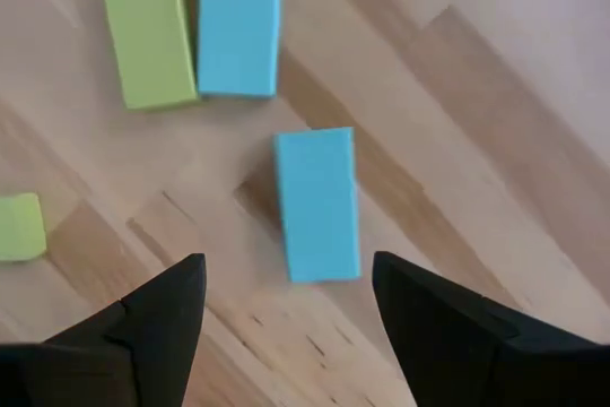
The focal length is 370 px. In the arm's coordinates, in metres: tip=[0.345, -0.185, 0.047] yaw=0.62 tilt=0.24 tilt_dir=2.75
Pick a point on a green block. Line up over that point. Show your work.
Green block: pixel (153, 51)
Where the gripper would land: (298, 235)
Error right in the image ~ -0.056 m
Error up in the image ~ 0.071 m
Image right, in the arm's axes = (cos(yaw), sin(yaw)) = (cos(0.62), sin(0.62)) = (0.814, 0.581)
Image up, in the arm's axes = (-sin(yaw), cos(yaw)) = (-0.581, 0.814)
Move = error right * image right + error up * image up = -0.056 * (0.814, 0.581) + 0.071 * (-0.581, 0.814) = (-0.087, 0.025) m
Goal = tip + move = (0.345, -0.185) + (-0.087, 0.025) = (0.258, -0.160) m
Distance to move = sqrt((-0.087)**2 + 0.025**2) = 0.091 m
Lined up already (within 0.02 m)? 0.091 >= 0.02, so no
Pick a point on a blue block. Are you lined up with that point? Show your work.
Blue block: pixel (317, 204)
Where the gripper would land: (298, 235)
Error right in the image ~ 0.008 m
Error up in the image ~ 0.013 m
Image right, in the arm's axes = (cos(yaw), sin(yaw)) = (cos(0.62), sin(0.62)) = (0.814, 0.581)
Image up, in the arm's axes = (-sin(yaw), cos(yaw)) = (-0.581, 0.814)
Move = error right * image right + error up * image up = 0.008 * (0.814, 0.581) + 0.013 * (-0.581, 0.814) = (-0.001, 0.015) m
Goal = tip + move = (0.345, -0.185) + (-0.001, 0.015) = (0.344, -0.170) m
Distance to move = sqrt((-0.001)**2 + 0.015**2) = 0.015 m
Lined up (within 0.02 m)? 0.015 < 0.02, so yes
